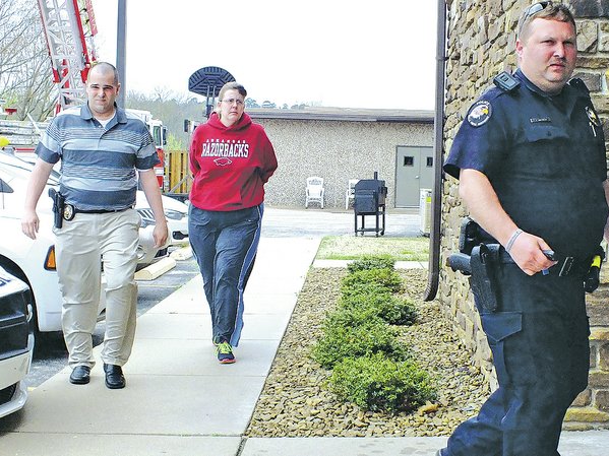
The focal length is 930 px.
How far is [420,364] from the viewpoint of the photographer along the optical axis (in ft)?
21.9

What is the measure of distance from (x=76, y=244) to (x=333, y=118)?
27.9 metres

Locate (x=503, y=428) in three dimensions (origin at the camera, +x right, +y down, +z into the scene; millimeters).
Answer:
(709, 713, 3307)

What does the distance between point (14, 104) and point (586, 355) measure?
36.8 m

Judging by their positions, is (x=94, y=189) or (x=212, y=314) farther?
(x=212, y=314)

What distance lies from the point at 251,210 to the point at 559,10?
3817mm

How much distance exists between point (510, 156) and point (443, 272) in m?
5.47

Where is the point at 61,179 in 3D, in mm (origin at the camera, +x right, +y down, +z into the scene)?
(-1540, -309, 5902)

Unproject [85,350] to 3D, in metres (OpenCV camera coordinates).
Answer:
(-1.43, 0.80, 6.09)

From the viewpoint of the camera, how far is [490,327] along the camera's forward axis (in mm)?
3325

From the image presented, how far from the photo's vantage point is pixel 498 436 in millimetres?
3452

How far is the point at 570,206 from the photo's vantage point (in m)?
3.31

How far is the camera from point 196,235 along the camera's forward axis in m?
6.94

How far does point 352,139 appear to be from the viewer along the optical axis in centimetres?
3390

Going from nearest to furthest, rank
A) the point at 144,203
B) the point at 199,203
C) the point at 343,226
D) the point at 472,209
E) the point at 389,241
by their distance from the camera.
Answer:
the point at 472,209 → the point at 199,203 → the point at 144,203 → the point at 389,241 → the point at 343,226

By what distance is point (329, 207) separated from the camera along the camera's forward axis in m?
34.1

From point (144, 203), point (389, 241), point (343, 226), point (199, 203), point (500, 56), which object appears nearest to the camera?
point (500, 56)

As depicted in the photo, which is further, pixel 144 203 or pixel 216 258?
pixel 144 203

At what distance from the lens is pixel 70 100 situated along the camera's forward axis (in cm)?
2320

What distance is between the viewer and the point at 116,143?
585 cm

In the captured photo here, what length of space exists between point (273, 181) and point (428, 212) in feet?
49.8

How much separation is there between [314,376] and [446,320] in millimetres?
2209

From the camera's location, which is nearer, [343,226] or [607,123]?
[607,123]
